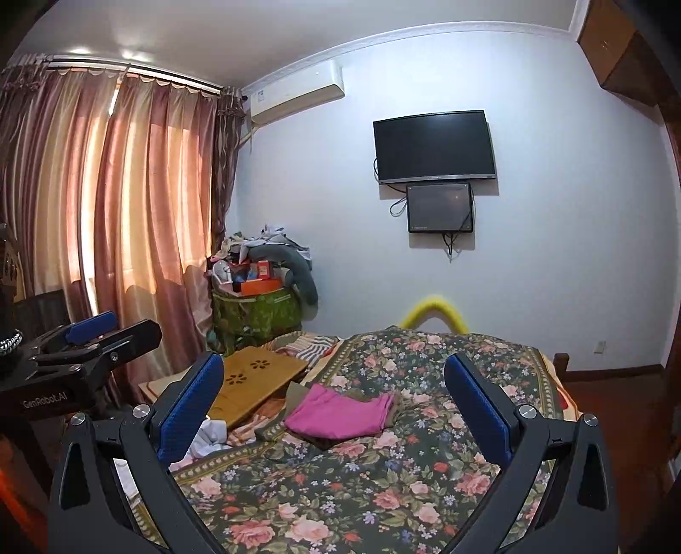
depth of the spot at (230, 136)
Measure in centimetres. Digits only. 197.5
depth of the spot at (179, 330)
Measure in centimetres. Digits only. 159.0
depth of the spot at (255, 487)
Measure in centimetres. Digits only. 34.8
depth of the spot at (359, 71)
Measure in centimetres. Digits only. 148.6
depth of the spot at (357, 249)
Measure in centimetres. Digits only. 178.4
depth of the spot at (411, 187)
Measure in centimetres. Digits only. 145.5
